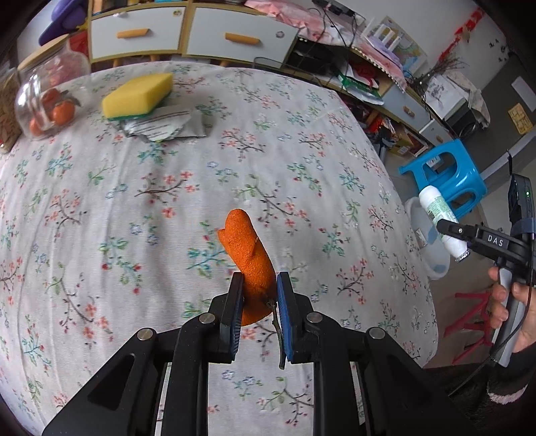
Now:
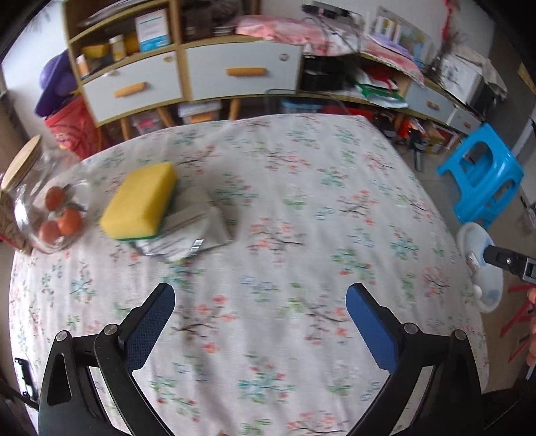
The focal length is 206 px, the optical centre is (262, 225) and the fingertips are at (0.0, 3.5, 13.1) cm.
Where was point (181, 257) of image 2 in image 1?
[162, 138]
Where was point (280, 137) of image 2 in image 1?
[260, 85]
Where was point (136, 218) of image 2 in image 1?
[139, 95]
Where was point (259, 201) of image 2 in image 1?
[233, 118]
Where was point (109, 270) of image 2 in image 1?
[91, 148]
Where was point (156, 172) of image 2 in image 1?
[159, 76]
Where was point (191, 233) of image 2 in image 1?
[175, 122]
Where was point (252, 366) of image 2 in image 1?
[204, 234]
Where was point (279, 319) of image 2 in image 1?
[235, 198]
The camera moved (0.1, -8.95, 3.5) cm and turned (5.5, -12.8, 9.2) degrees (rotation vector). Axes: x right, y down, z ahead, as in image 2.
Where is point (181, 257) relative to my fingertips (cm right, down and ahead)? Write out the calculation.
Same point in image 1: (162, 138)
Lens distortion: too large to triangulate
Estimated depth ≈ 18.2 cm
Right of the camera ≈ -7.6 cm
Down from the camera ≈ 3.0 cm
Offset = (right, down, depth) − fingertips = (-7.6, 3.0, 18.2) − (0.0, 3.5, 13.1) = (-7.6, -0.5, 5.1) cm
Is that point where the fingertips would close? no
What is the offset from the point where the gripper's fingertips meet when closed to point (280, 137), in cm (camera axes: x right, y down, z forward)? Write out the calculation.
Same point in image 1: (260, 85)
Lens distortion: too large to triangulate
Estimated depth ≈ 28.9 cm
Right of the camera ≈ 2.8 cm
Down from the camera ≈ -13.2 cm
Offset = (right, down, depth) − fingertips = (2.8, -13.2, 28.9) − (0.0, 3.5, 13.1) = (2.8, -16.7, 15.8) cm
Is that point where the fingertips would close? no
